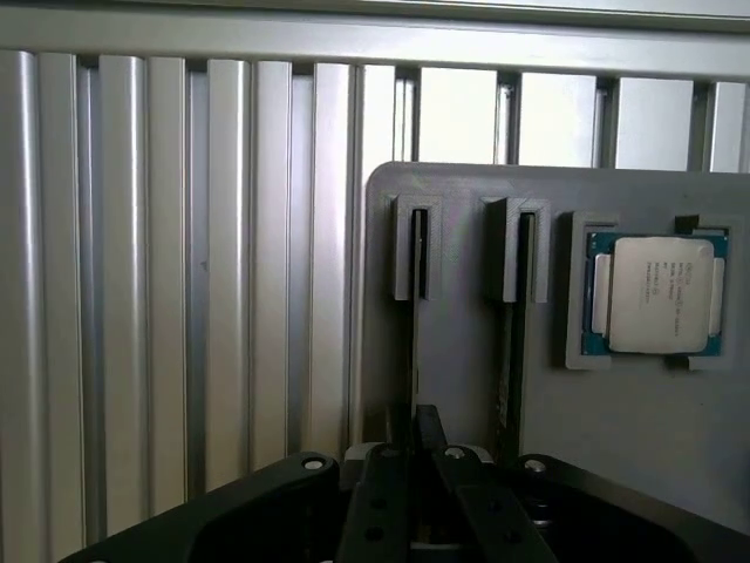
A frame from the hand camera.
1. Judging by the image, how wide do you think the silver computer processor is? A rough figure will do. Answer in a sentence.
Measured across, the silver computer processor comes to 0.04 meters.
